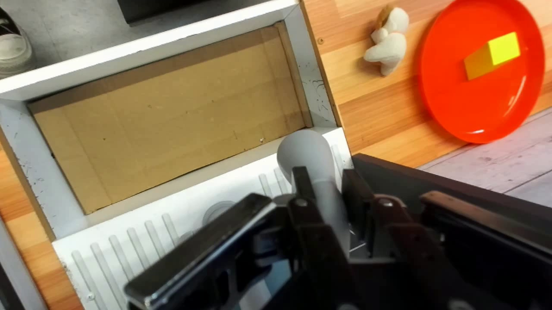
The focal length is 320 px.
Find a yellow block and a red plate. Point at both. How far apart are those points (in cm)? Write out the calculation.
Yellow block: pixel (499, 51), depth: about 35.1 cm
Red plate: pixel (480, 106), depth: about 39.5 cm
Gap in the image plane: about 5.6 cm
Depth gap = 39.5 - 35.1 = 4.4 cm
Distance = sqrt(gap in the image plane^2 + depth gap^2) = sqrt(5.6^2 + 4.4^2) = 7.1 cm
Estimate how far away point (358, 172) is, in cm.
36.6
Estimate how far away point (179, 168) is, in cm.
44.1
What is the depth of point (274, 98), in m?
0.453
